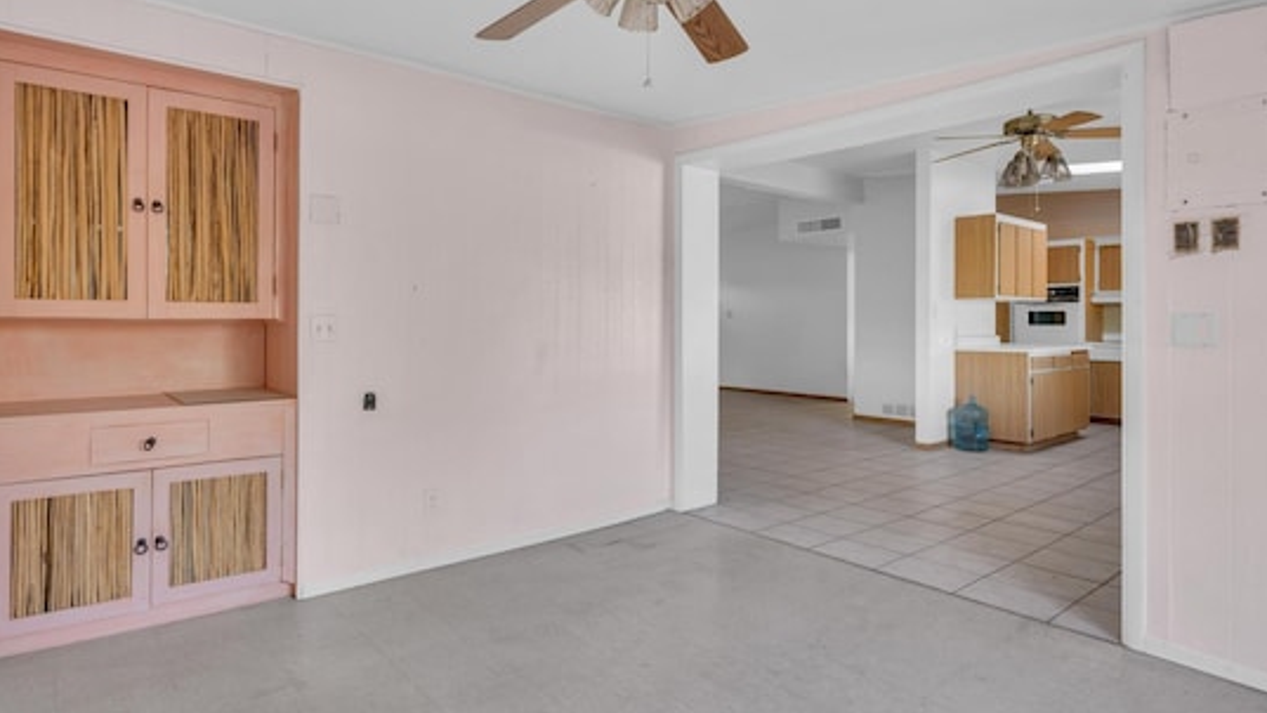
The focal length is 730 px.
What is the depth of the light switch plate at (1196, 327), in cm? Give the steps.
Edge pixels: (1170, 329), (1217, 329)
Physical size: about 18.0 cm
Size in the image = 1217 - 1170 = 47 px
Distance from the camera = focal length * physical size / size in the image = 730 * 18.0 / 47 = 279.6 cm
